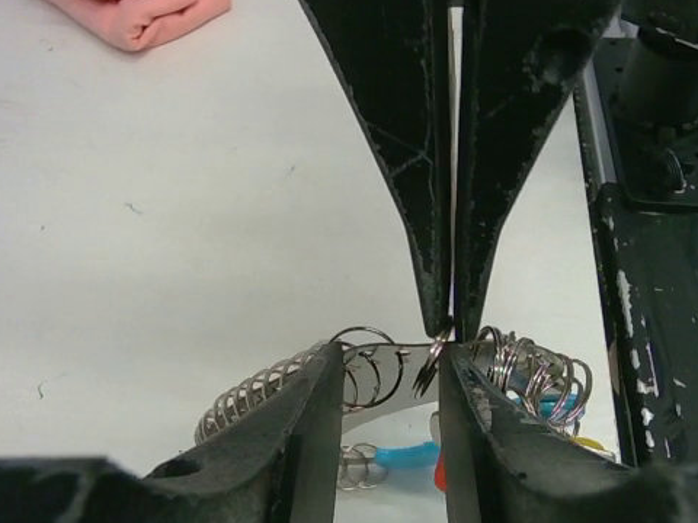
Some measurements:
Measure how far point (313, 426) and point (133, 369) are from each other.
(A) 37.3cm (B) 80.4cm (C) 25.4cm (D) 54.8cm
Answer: C
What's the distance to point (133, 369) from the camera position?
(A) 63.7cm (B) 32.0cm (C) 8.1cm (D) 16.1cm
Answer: B
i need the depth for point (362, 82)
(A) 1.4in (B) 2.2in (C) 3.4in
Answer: C
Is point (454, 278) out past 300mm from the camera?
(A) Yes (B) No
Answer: B
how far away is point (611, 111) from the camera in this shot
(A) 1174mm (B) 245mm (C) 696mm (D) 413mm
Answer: D
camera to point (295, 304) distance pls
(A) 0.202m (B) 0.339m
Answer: B
